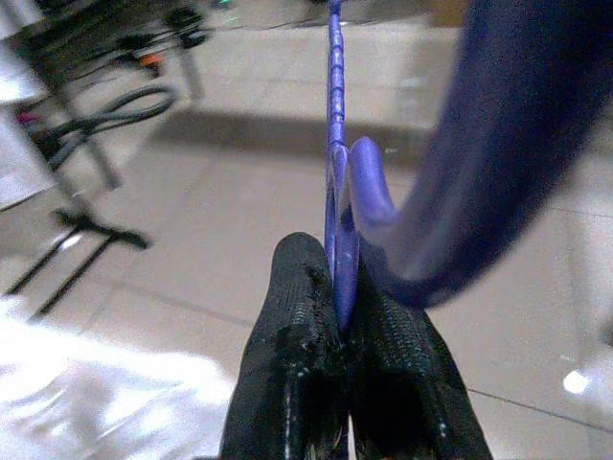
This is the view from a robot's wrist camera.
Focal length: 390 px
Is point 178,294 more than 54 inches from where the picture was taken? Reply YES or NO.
NO.
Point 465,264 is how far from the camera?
2.4 inches.
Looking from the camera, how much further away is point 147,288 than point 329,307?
36.4 inches.
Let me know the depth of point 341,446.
2.5 inches.
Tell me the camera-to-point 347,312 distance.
2.7 inches.
